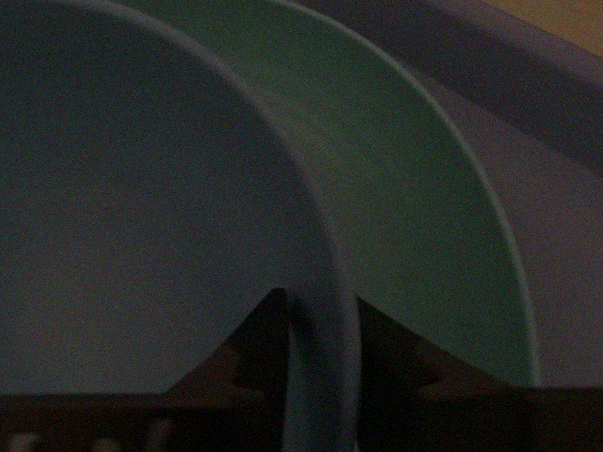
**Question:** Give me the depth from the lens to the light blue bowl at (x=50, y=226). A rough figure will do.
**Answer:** From where the picture was taken, the light blue bowl at (x=50, y=226) is about 0.12 metres away.

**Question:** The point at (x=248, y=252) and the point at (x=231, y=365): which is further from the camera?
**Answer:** Of the point at (x=248, y=252) and the point at (x=231, y=365), the more distant from the viewpoint is the point at (x=248, y=252).

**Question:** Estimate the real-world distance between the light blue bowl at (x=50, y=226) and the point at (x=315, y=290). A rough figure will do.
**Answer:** The light blue bowl at (x=50, y=226) and the point at (x=315, y=290) are 0.09 metres apart.

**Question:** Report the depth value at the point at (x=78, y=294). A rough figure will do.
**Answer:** The camera sees the point at (x=78, y=294) at a depth of 0.12 metres.

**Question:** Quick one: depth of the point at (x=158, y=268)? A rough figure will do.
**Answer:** The point at (x=158, y=268) is at a depth of 0.12 metres.

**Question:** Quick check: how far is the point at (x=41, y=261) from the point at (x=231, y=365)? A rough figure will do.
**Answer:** The distance from the point at (x=41, y=261) to the point at (x=231, y=365) is 0.09 metres.

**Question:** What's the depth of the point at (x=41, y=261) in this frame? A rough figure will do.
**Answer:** The camera is separated from the point at (x=41, y=261) by 0.12 metres.

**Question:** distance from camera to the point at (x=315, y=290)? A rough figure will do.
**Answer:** The camera sees the point at (x=315, y=290) at a depth of 0.09 metres.

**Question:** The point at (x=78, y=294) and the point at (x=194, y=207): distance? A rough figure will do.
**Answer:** Between the point at (x=78, y=294) and the point at (x=194, y=207), the distance is 0.05 metres.

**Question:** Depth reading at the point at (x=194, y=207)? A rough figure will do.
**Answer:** The scene depth at the point at (x=194, y=207) is 0.12 metres.

